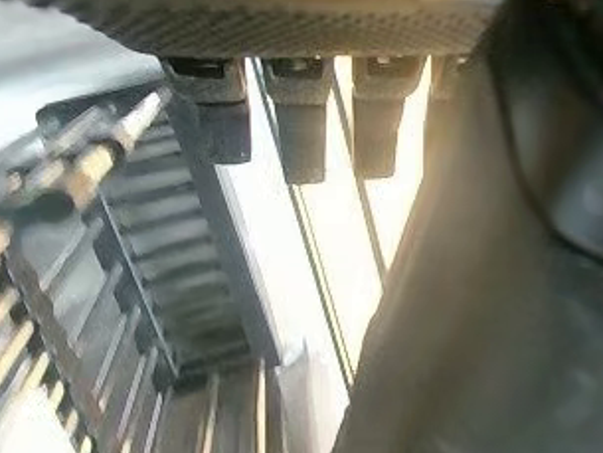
Prompt: What's the camera's distance to the point at (400, 366)?
Response: Roughly 2.8 inches.

Prompt: please estimate depth for the point at (447, 414)
Response: 2.7 inches, roughly.

Prompt: In the actual world, the point at (447, 414) is how far from the point at (556, 353)?
Response: Approximately 0.6 inches.

Prompt: Estimate the distance that separates the point at (566, 141) and the point at (505, 351).
Response: I get 0.9 inches.

Prompt: What depth would a depth sensor at the camera report for the point at (566, 141)?
Response: Its depth is about 2.0 inches.

Prompt: What's the spatial distance between the point at (483, 313) and the point at (400, 366)?
Response: I'd say 0.6 inches.

Prompt: What's the range from the camera to the point at (483, 313)?
Response: Maybe 2.4 inches.

